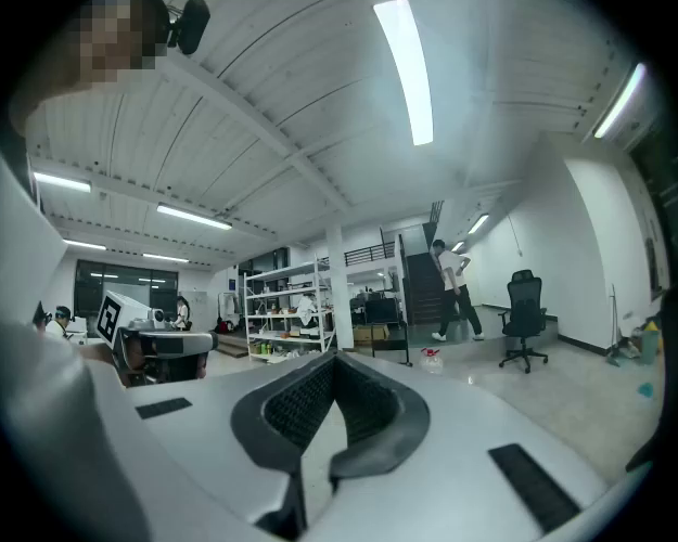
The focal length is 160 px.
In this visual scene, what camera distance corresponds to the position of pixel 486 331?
2321 mm

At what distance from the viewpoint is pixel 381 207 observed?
279.0 cm

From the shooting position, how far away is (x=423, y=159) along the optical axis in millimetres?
1871

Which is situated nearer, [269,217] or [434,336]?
[434,336]

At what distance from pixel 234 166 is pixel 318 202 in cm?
144.5

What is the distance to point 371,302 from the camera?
4189 mm

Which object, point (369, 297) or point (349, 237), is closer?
point (369, 297)

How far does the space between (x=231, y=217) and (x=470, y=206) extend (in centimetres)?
504.2

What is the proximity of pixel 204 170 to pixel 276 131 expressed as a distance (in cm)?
112.6

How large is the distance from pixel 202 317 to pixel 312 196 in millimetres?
5505

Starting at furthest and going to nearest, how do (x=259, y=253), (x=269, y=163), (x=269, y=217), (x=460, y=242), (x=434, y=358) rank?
1. (x=460, y=242)
2. (x=259, y=253)
3. (x=269, y=217)
4. (x=269, y=163)
5. (x=434, y=358)

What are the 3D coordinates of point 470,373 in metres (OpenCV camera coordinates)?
(1.716, 1.327, 1.597)

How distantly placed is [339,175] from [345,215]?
3.149ft

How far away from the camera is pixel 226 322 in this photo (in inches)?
209.60

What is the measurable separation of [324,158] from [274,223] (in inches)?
75.95

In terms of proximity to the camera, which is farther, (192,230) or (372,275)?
(372,275)

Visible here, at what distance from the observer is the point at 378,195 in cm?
270.3

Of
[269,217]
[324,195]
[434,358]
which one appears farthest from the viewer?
[269,217]

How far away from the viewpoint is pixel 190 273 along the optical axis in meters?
4.640

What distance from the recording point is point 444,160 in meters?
1.853

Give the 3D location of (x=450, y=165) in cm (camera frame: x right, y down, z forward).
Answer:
(165.0, -156.6, 192.4)

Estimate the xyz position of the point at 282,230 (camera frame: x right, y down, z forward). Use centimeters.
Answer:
(-130.5, -94.6, 364.2)

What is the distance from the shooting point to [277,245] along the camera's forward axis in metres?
3.888
